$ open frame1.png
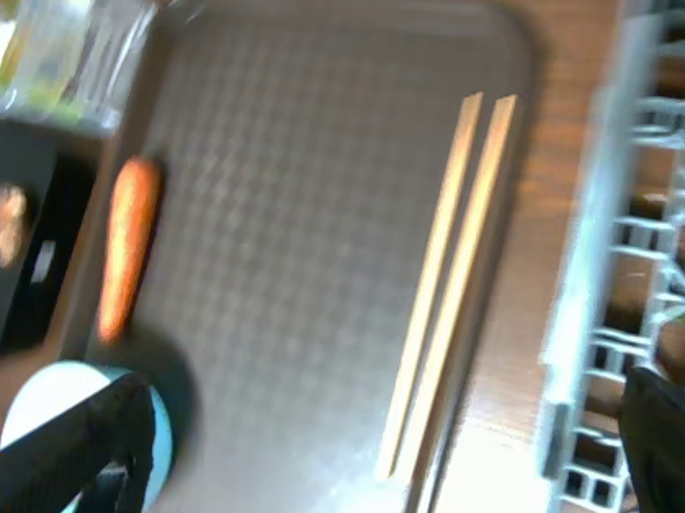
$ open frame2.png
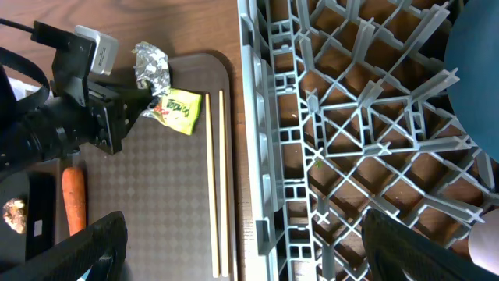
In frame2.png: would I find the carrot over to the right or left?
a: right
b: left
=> b
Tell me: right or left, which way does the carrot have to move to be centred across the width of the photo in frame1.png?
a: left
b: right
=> b
